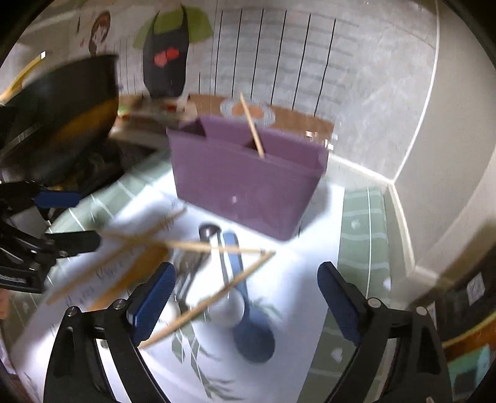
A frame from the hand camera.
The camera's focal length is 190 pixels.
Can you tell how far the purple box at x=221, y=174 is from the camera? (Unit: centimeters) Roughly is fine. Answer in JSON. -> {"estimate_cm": 21}
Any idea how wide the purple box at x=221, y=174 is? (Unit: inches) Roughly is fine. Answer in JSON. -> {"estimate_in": 4}
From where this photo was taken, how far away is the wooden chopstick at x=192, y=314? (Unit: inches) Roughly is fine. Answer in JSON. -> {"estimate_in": 6}
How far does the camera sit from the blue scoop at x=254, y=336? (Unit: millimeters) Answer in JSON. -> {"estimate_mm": 149}
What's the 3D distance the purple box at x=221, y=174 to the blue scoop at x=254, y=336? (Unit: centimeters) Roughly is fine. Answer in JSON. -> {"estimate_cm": 17}
